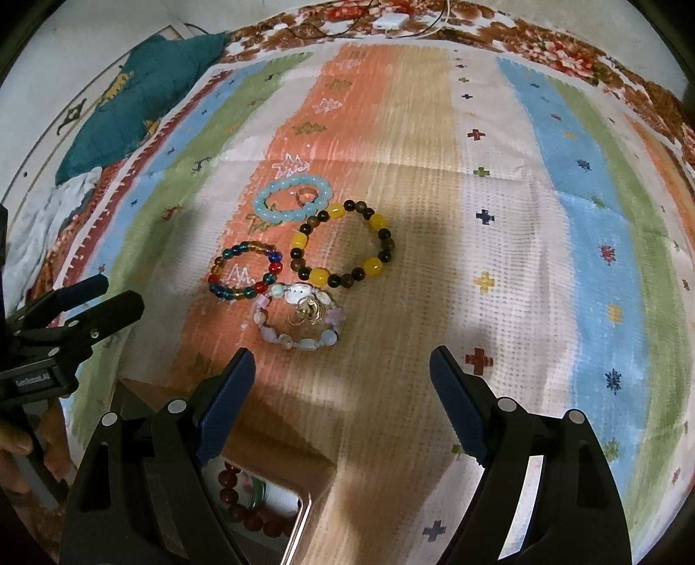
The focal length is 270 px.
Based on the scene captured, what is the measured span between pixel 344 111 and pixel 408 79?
0.438 feet

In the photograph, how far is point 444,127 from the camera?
24.9 cm

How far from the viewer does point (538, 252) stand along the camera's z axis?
172 millimetres

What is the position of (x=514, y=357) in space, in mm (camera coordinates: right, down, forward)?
(114, 49, 149)

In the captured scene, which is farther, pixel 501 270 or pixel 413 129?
pixel 413 129

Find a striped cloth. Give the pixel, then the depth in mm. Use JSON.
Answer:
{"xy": [500, 261], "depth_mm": 178}

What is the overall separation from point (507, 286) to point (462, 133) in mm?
184

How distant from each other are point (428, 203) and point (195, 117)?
479mm

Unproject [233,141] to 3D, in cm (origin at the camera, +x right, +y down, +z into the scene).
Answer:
(-15.3, -19.5, 30.2)

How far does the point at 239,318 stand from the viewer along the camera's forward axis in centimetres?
19.5

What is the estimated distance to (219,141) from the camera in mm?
312

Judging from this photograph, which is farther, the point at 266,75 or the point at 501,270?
the point at 266,75

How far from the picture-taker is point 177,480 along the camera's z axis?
0.041 m

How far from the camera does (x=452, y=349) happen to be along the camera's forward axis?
162mm

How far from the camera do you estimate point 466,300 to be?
0.174 meters

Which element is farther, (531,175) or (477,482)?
(531,175)

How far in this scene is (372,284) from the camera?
7.50 inches

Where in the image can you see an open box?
[300,513]

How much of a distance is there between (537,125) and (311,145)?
295mm
